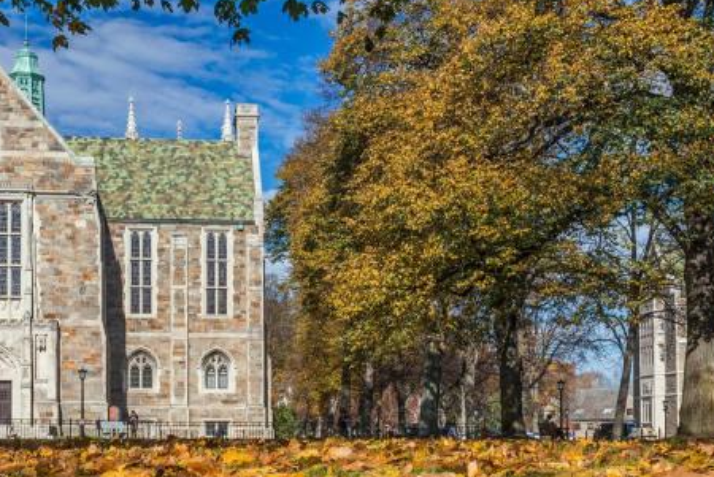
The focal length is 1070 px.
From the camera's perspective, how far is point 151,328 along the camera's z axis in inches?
1765

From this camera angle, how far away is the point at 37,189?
128 ft

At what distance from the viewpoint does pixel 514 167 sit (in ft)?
59.3

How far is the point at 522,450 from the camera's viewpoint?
8949mm

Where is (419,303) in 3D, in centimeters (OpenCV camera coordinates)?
(108, 115, 1945)

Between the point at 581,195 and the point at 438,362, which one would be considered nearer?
the point at 581,195

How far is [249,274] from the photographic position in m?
46.0

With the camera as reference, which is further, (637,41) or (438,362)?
(438,362)

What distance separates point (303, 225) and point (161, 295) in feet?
48.9

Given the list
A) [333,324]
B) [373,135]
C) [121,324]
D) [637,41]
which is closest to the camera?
[637,41]

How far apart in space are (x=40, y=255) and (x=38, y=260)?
19cm

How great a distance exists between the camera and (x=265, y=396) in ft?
151

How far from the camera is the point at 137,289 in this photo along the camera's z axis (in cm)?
4510

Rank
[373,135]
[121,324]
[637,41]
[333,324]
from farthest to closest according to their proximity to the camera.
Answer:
[121,324]
[333,324]
[373,135]
[637,41]

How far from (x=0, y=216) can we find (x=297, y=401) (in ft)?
125

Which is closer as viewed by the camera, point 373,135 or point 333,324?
point 373,135

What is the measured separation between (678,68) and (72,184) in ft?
89.8

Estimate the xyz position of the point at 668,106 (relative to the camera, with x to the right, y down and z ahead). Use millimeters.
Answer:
(4818, -2073, 17345)

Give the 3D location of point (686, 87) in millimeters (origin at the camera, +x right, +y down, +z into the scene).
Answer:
(5175, -2411, 17654)

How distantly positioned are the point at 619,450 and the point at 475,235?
29.6 feet

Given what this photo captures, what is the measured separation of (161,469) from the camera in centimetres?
581

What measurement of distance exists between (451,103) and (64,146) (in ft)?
78.1

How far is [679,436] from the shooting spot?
19.1 metres
